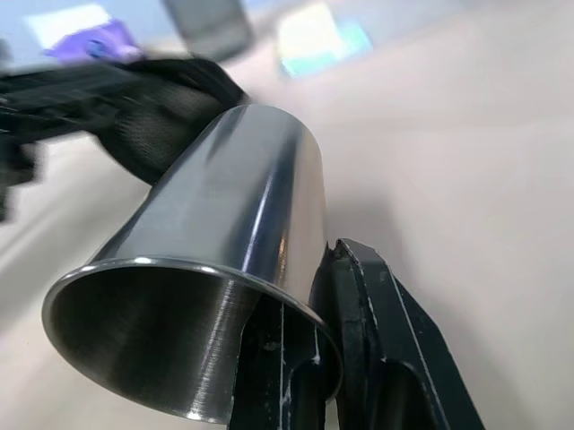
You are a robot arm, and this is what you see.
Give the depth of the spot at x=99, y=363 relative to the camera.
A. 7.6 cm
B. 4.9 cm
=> A. 7.6 cm
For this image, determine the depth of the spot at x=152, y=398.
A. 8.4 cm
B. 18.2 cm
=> A. 8.4 cm
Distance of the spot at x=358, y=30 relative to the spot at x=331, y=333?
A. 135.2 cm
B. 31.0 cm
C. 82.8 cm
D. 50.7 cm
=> B. 31.0 cm
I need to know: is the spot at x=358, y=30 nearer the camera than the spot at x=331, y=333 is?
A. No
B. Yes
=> A. No
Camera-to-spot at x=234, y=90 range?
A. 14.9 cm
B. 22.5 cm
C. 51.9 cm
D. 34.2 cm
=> B. 22.5 cm
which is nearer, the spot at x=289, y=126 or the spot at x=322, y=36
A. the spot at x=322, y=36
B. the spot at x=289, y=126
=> B. the spot at x=289, y=126
